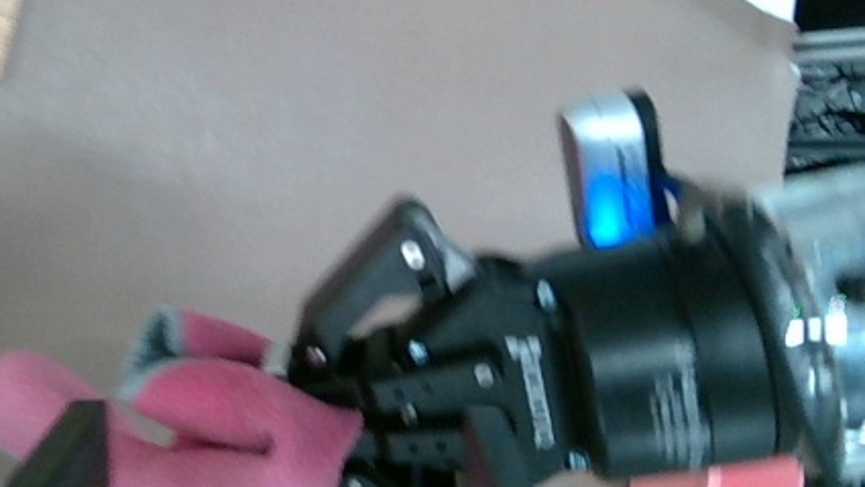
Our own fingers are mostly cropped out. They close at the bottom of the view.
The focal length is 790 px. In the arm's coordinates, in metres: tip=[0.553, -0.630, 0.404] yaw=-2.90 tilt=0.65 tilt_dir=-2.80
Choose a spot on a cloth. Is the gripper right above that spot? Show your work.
Cloth: pixel (231, 473)
Going straight down, the gripper lands at: (164, 393)
Offset right in the picture ≈ 0.009 m
Offset up in the picture ≈ -0.018 m
Picture right, in the arm's axes = (cos(yaw), sin(yaw)) = (cos(-2.90), sin(-2.90)) = (-0.971, -0.239)
Picture up, in the arm's axes = (-sin(yaw), cos(yaw)) = (0.239, -0.971)
Move = offset right × picture right + offset up × picture up = 0.009 × (-0.971, -0.239) + (-0.018) × (0.239, -0.971) = (-0.013, 0.015) m
Target = tip + move = (0.553, -0.630) + (-0.013, 0.015) = (0.540, -0.615) m
Distance to move = √((-0.013)² + 0.015²) = 0.01985 m
Lined up (within 0.02 m)? 0.01985 < 0.02, so yes
